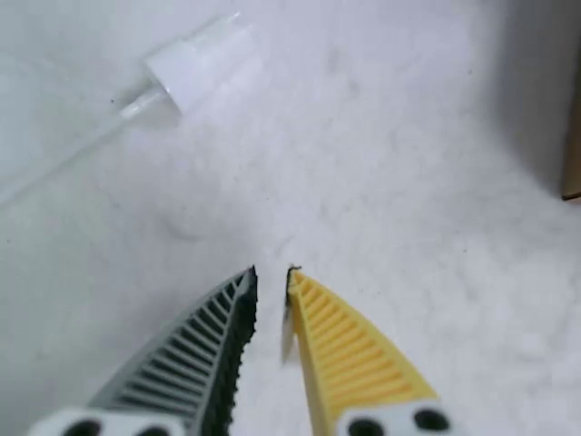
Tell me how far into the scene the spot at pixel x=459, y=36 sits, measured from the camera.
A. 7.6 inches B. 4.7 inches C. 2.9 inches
A
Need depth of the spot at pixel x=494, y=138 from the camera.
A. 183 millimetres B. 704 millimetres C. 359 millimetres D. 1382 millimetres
A
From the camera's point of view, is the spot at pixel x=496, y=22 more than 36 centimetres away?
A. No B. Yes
A
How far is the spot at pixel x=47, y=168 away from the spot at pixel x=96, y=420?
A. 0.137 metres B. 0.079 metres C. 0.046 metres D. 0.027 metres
A
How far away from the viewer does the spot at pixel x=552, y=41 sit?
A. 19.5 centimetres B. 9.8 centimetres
A
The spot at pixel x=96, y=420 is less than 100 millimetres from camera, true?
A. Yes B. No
A
